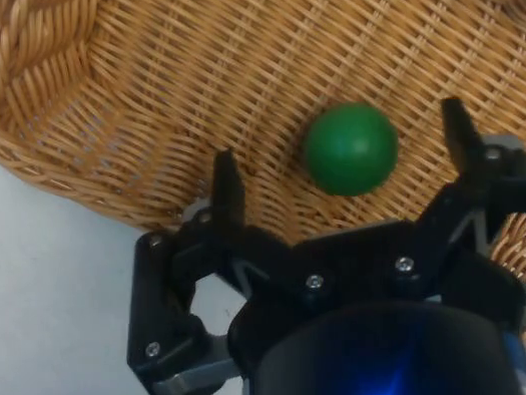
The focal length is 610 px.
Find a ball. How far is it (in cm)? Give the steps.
Pixel: (352, 140)
Edge pixels: (305, 149), (397, 149)
Size in pixels = 397 - 305 = 92 px
Actual size ≈ 4.4 cm
Depth = focal length * actual size / size in pixels = 610 * 4.4 / 92 = 29.2 cm
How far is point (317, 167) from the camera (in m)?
0.29
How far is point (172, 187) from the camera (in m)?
0.29
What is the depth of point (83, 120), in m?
0.28
